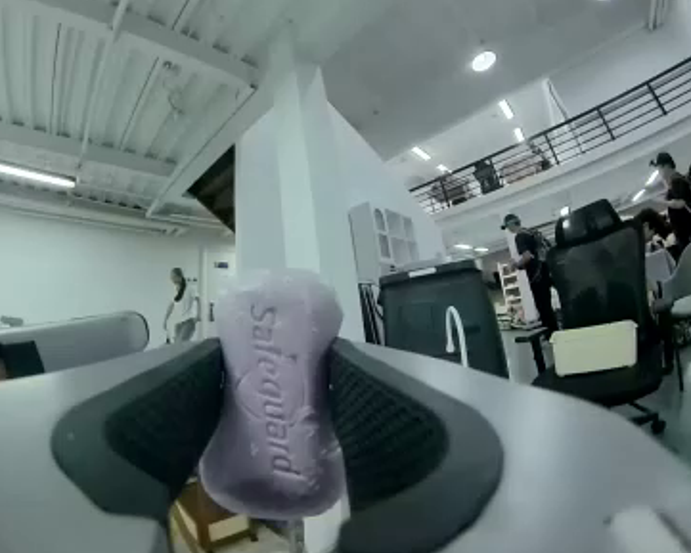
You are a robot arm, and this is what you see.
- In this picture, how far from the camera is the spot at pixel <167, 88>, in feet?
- 5 ft
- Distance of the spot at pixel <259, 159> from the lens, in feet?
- 7 ft
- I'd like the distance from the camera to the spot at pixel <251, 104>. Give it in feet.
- 5 ft
